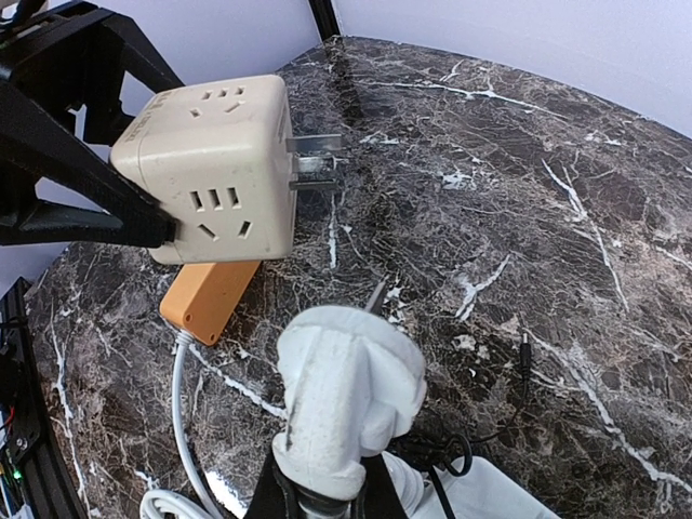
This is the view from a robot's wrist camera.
1. For the log: distance between the white plug at x=348, y=389 and the point at x=606, y=468 in millimetres? Answer in JSON.
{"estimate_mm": 224}
2. In this picture, how far from the camera is the white plug at x=348, y=389 in millimetres? Answer in JSON.
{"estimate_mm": 63}
3. Check if the point at x=557, y=45 is closer to camera than the point at x=606, y=468. Answer in JSON.
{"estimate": false}
4. What's the camera's distance to the point at x=222, y=269 in millimetres? Answer in JSON.
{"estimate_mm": 287}
5. The point at x=387, y=65 and the point at x=639, y=250: which one is nearer to the camera? Answer in JSON.
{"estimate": "point at x=639, y=250"}
